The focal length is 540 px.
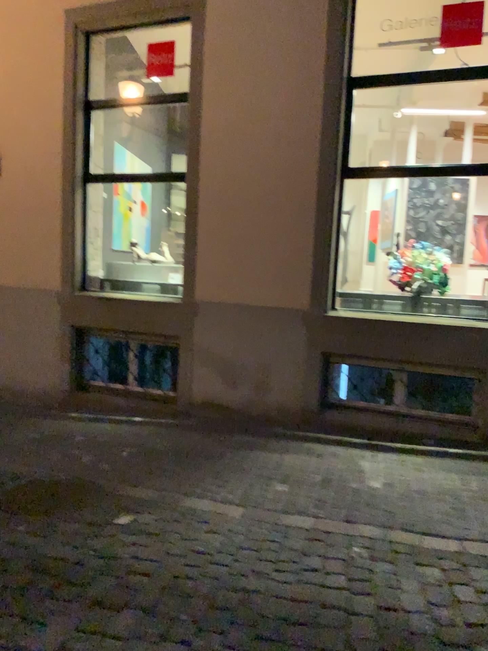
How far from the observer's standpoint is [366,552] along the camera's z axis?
298cm

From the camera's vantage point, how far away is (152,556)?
2893 millimetres

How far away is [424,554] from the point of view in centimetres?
295

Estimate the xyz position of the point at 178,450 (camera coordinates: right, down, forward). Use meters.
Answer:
(-0.58, 1.18, 4.84)

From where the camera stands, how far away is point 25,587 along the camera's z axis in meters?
2.60

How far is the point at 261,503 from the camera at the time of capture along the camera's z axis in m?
3.63

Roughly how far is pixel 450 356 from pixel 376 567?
2.59 metres

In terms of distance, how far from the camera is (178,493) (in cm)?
383

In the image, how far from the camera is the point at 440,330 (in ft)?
16.0

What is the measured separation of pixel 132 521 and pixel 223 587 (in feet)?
3.21

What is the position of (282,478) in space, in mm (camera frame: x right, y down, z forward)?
(295, 1206, 4078)

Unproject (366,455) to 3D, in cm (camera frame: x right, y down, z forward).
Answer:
(103, 115, 453)

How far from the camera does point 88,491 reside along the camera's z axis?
3930 mm

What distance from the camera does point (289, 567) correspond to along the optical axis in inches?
110

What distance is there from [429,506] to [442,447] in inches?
49.0
